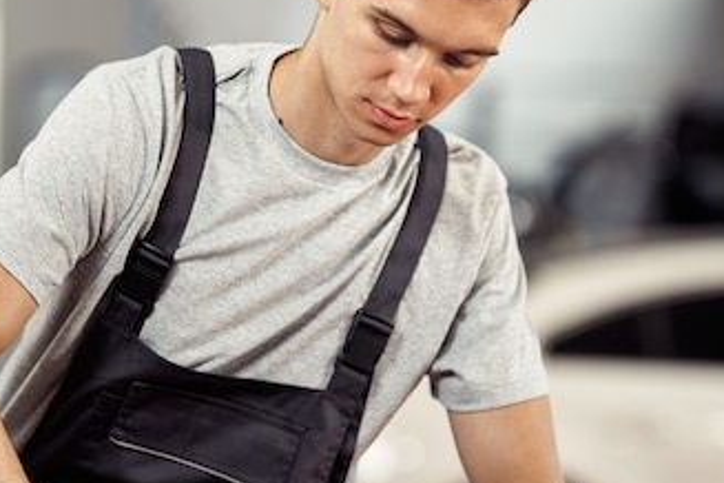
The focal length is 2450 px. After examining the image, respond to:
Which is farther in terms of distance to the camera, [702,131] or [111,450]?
[702,131]

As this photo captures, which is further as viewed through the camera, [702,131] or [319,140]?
[702,131]

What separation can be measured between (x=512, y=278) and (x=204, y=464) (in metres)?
0.44

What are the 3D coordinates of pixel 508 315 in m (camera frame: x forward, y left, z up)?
(2.91, -0.17, -0.09)

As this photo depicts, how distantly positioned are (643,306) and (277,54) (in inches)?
214

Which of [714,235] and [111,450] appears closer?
[111,450]

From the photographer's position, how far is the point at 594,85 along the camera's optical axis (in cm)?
1902

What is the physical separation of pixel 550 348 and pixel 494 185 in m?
5.22

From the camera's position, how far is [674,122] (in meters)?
12.5

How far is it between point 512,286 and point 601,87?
1624cm

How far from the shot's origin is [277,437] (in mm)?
2783

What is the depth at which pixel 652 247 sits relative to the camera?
8.41 m

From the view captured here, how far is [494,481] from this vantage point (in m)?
2.92

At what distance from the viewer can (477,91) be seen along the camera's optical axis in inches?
720

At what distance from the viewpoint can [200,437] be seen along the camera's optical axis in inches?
110

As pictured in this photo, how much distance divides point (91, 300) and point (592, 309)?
18.0ft

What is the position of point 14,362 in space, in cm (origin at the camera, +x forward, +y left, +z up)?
(287, 41, -14)

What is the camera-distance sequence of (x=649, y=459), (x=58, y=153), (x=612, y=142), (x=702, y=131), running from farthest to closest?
1. (x=612, y=142)
2. (x=702, y=131)
3. (x=649, y=459)
4. (x=58, y=153)

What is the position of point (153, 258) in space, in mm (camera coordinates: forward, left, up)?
(2745, 233, -19)

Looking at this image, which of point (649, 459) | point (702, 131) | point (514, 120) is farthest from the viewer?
point (514, 120)

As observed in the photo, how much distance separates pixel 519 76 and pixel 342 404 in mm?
16134

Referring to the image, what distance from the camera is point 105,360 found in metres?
2.78

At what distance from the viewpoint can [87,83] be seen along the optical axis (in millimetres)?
2760
